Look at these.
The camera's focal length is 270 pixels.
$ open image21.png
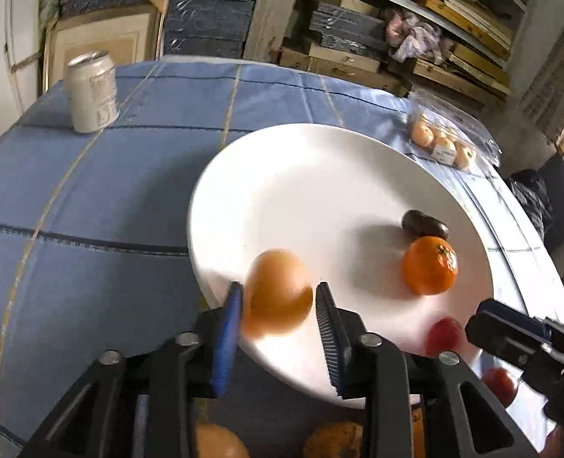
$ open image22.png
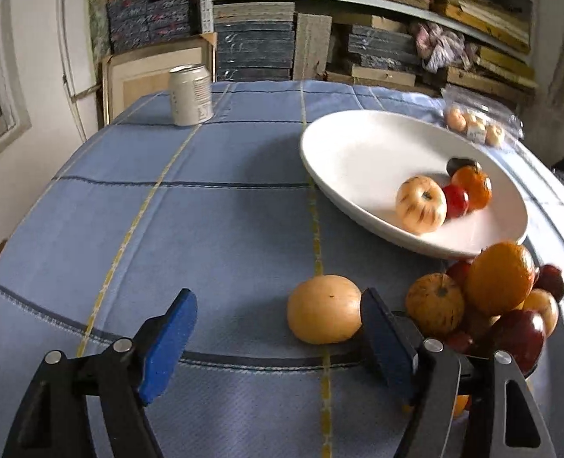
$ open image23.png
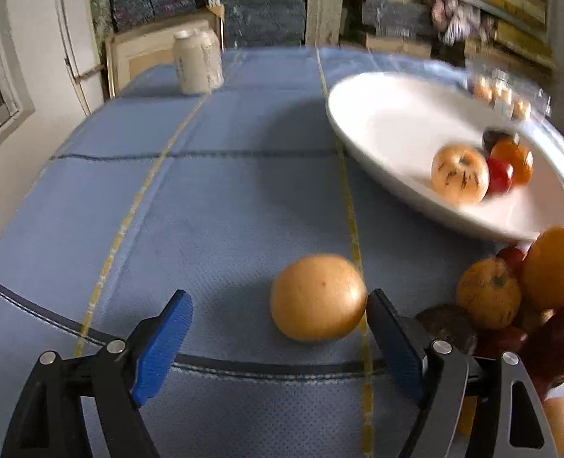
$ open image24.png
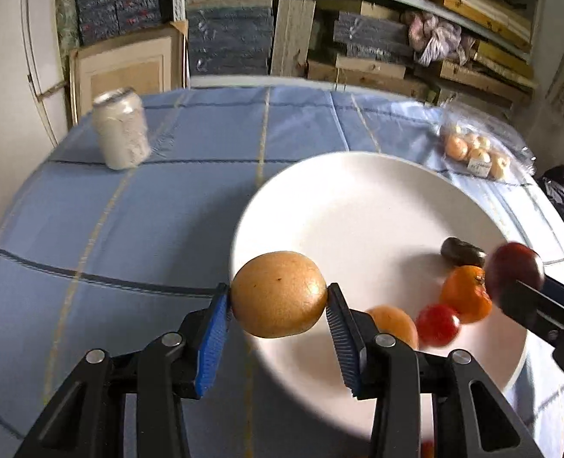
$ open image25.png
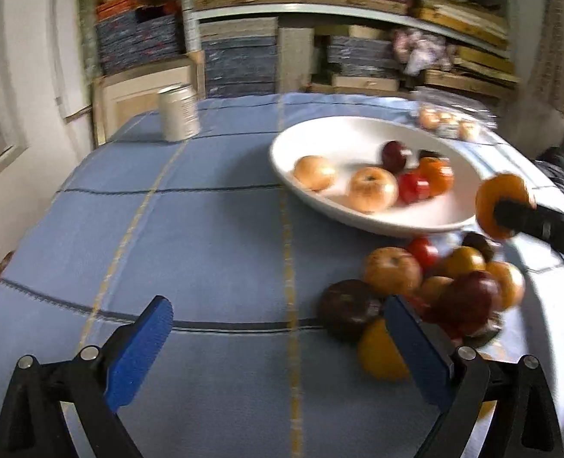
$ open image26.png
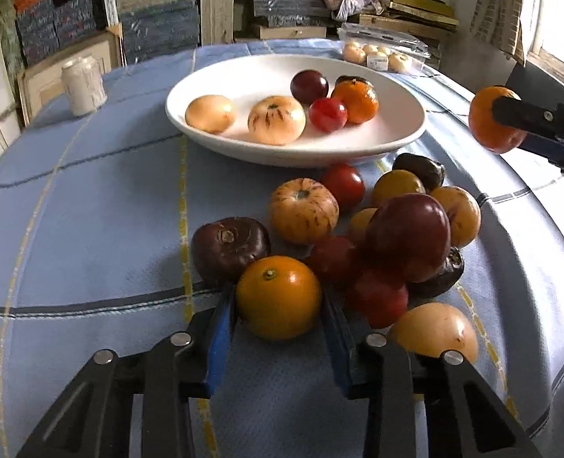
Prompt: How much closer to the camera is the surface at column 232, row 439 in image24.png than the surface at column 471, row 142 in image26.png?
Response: 13.2 cm

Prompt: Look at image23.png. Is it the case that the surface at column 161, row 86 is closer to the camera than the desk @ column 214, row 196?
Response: no

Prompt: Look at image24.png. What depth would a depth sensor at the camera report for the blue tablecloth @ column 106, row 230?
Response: 21.6 cm

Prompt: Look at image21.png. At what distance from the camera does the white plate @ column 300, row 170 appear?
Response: 24.4 cm

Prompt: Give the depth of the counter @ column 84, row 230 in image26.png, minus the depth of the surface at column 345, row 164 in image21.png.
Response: -10.7 cm

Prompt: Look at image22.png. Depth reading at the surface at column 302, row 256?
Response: 19.2 cm

